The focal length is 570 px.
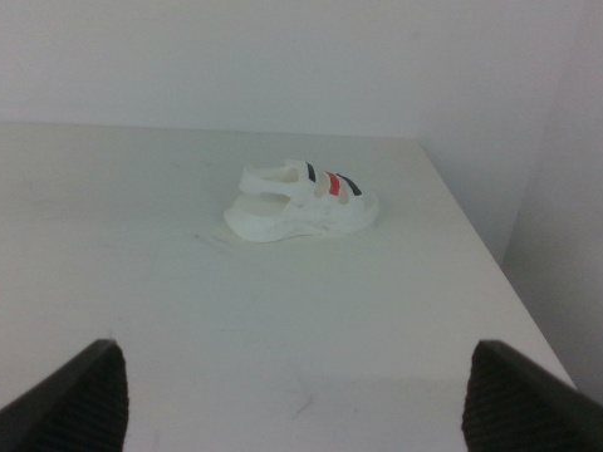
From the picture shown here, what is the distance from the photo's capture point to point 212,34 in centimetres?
59.3

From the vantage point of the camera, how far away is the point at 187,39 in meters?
0.59

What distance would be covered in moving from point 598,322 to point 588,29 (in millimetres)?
297

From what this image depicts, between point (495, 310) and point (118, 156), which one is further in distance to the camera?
point (118, 156)

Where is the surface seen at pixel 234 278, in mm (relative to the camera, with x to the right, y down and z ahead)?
(-48, 37, 406)

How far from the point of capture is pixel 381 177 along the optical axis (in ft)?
1.90

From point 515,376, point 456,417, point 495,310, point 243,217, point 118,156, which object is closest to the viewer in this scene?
point 515,376

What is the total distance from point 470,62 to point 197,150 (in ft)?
1.02

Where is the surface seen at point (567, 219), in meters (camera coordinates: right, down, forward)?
(0.283, -0.007, 0.627)

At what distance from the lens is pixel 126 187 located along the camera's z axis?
1.672 feet

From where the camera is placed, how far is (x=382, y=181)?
57.0 cm

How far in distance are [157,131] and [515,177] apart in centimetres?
43.1

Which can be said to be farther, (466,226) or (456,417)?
(466,226)

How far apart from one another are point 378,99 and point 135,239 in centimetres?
33.8

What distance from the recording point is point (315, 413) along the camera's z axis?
30.8 centimetres

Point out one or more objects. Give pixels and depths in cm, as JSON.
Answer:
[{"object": "table", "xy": [57, 226], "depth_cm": 44.4}, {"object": "shoe", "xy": [300, 205], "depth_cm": 45.2}]

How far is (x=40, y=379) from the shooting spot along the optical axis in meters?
0.31

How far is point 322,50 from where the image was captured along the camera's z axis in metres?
0.61
